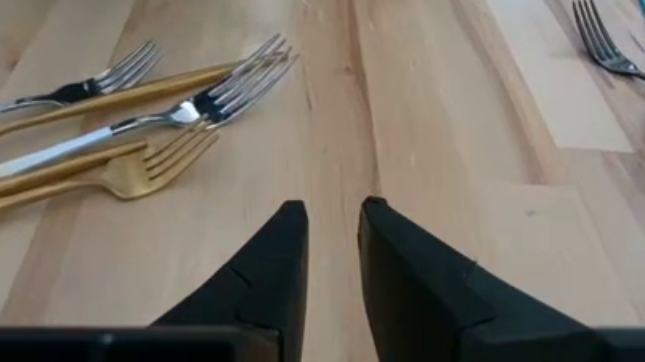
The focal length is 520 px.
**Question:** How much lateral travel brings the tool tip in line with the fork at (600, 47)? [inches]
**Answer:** Right 7.3 inches.

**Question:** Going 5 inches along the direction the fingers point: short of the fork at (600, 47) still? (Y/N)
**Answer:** Y.

